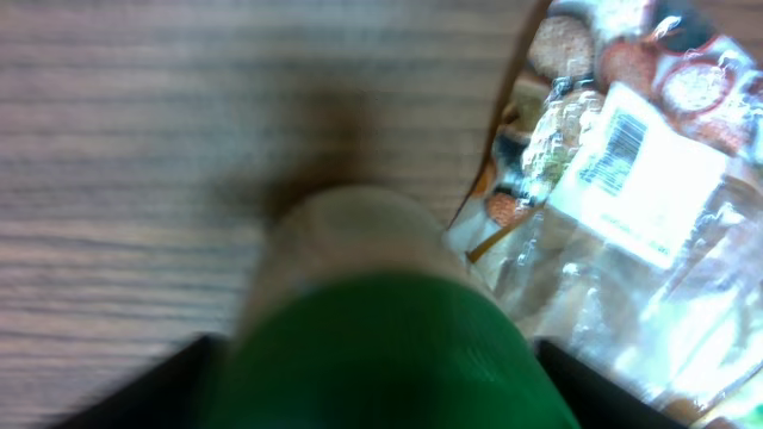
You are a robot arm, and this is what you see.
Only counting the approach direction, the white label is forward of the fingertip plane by 38 mm.
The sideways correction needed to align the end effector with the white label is 78 mm right.
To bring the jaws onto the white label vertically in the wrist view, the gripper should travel 32 mm up.
